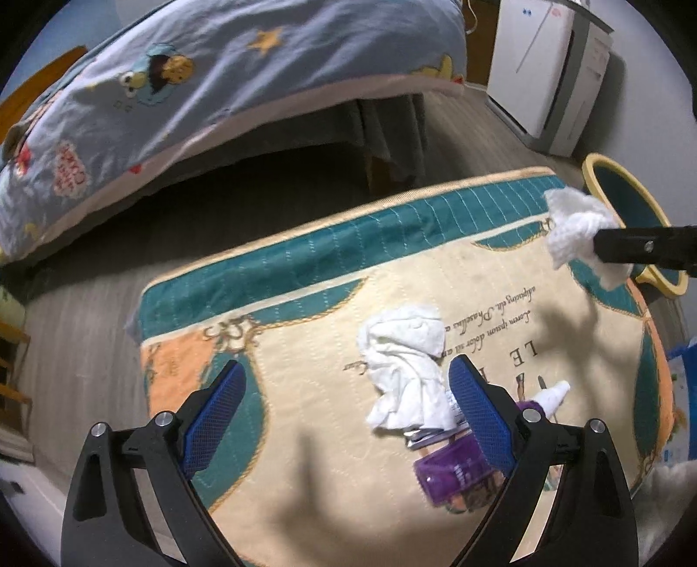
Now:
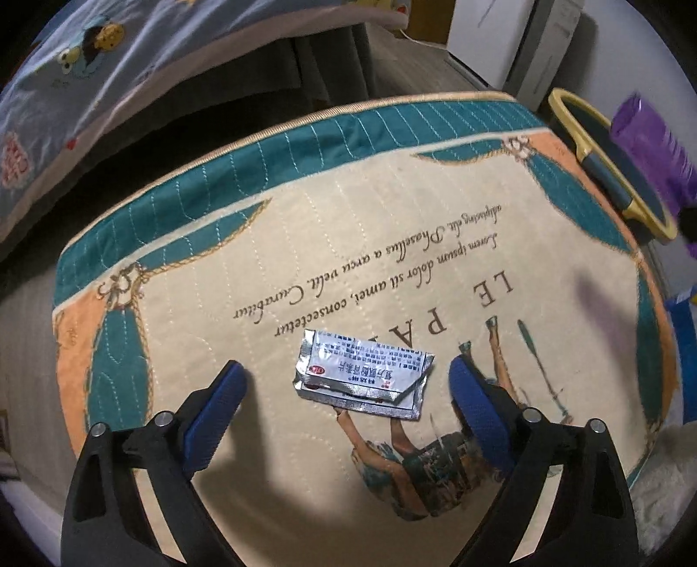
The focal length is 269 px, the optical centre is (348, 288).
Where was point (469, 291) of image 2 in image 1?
[507, 355]
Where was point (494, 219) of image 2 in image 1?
[529, 298]
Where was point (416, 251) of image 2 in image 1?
[473, 326]
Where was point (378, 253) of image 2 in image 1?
[447, 328]
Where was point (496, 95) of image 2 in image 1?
[537, 171]
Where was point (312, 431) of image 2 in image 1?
[397, 449]
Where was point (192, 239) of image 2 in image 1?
[303, 303]
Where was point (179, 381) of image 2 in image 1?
[295, 415]
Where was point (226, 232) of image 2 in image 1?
[333, 301]
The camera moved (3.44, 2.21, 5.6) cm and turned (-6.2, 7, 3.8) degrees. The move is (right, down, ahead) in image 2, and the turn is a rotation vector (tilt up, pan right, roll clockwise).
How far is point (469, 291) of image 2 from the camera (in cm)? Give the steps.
Match in image 1: (507, 355)
Lens distortion: too large to triangulate
Estimated depth ≈ 13.2 cm
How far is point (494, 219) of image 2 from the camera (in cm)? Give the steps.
Match in image 1: (529, 298)
Lens distortion: too large to triangulate
Estimated depth ≈ 14.9 cm
